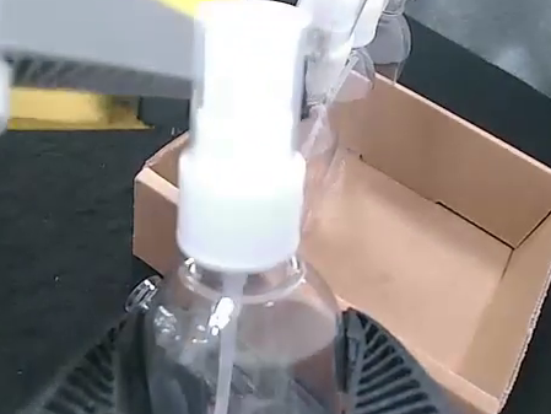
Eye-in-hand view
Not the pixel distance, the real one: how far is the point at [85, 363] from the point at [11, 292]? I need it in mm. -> 140 mm or so.
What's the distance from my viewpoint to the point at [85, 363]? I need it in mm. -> Its depth is about 102 mm.
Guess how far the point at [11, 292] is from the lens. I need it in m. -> It's about 0.222 m away.
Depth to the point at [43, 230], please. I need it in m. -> It's about 0.243 m away.
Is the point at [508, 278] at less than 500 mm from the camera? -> yes
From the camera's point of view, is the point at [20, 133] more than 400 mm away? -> no
